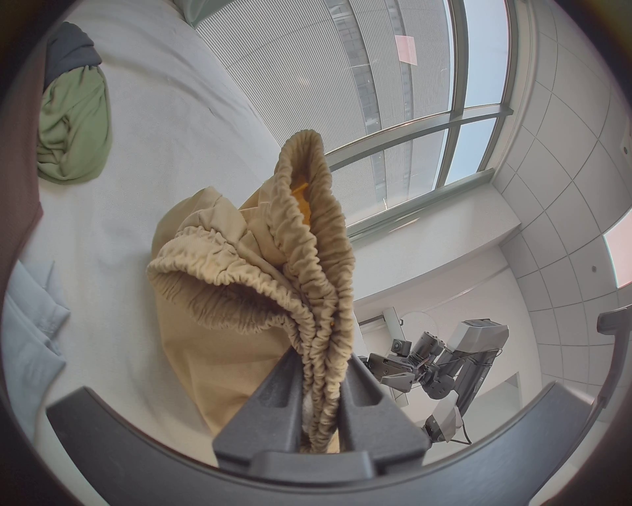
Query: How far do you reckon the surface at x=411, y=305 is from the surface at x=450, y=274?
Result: 0.79 m.
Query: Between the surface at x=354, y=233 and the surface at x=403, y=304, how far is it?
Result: 1.38 m.
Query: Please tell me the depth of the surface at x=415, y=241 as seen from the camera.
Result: 1.95 m.
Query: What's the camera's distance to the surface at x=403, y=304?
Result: 2.39 m.
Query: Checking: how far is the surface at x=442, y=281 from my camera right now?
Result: 2.26 m.
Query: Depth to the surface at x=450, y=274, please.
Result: 2.23 m.
